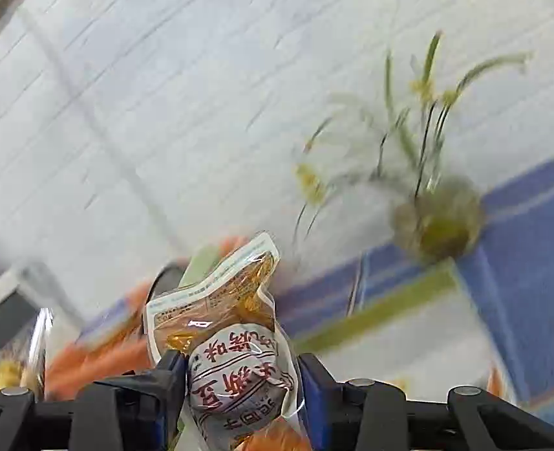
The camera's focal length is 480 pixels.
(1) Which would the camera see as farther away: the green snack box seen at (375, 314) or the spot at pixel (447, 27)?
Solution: spot at pixel (447, 27)
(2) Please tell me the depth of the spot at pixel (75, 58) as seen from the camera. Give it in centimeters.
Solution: 68.2
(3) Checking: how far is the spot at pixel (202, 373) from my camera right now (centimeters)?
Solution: 13.2
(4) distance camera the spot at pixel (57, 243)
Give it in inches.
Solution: 32.4
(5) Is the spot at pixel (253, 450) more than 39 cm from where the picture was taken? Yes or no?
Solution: no
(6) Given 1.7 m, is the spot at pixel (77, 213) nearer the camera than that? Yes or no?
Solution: yes
